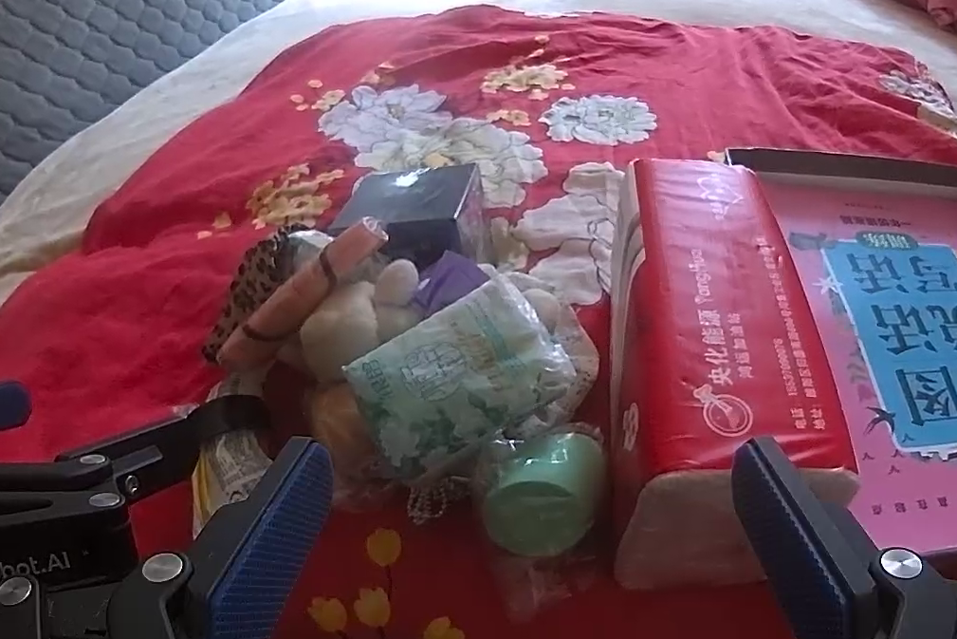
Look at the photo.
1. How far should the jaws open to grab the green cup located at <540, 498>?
4.4 cm
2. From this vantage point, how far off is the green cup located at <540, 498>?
19.9 cm
